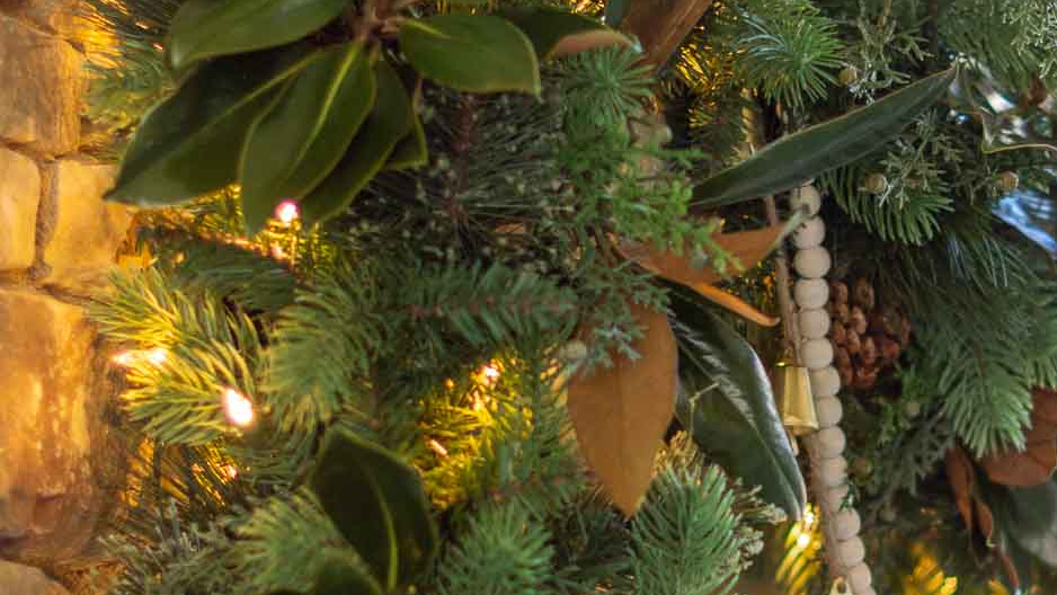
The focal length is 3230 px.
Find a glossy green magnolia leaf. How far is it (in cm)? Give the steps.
Location: (824, 143)
Edge pixels: (695, 203), (952, 81)
Apparent span = √((952 - 695)² + (203 - 81)²) = 284 px
Physical span ≈ 10.9 cm
Distance = focal length × physical span / apparent span = 3230 × 10.9 / 284 = 124.0 cm
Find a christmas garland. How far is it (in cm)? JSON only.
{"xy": [601, 422], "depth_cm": 121.1}
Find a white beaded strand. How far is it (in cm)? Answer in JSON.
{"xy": [864, 592], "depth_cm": 134.1}
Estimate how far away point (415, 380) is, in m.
1.232
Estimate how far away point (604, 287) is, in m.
1.208
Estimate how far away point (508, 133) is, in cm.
121.4
